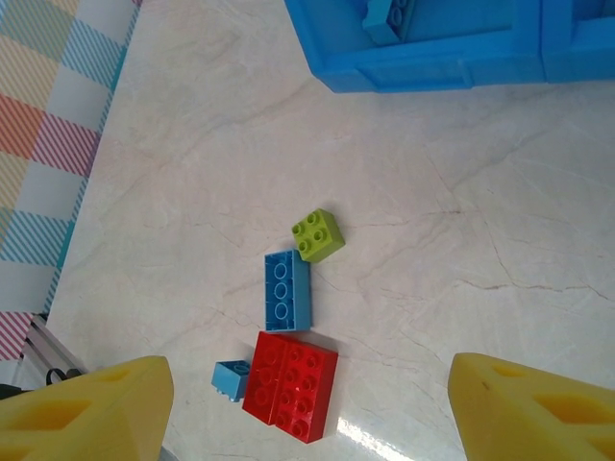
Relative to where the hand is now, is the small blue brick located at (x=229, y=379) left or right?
left
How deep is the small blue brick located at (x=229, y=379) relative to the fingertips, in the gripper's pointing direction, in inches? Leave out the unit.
6.0
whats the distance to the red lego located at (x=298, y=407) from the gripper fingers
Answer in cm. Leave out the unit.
20.1
